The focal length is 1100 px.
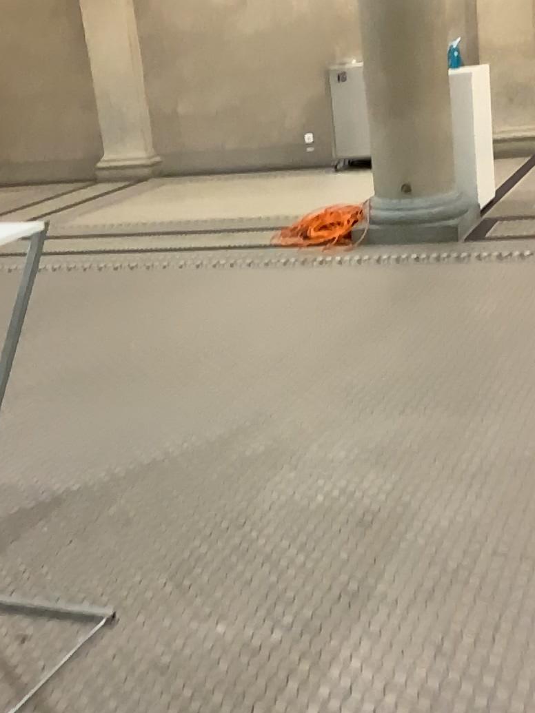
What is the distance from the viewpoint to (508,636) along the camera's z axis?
2.68 m

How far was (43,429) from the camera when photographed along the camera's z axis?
4.44 m

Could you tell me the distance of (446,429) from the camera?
3979 millimetres

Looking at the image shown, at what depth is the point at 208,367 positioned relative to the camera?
4.88 meters

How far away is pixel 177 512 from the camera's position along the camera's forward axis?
3558 millimetres

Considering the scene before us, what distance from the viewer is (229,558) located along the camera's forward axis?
322 cm

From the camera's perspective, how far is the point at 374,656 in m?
2.67

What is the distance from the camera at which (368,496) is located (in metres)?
3.52
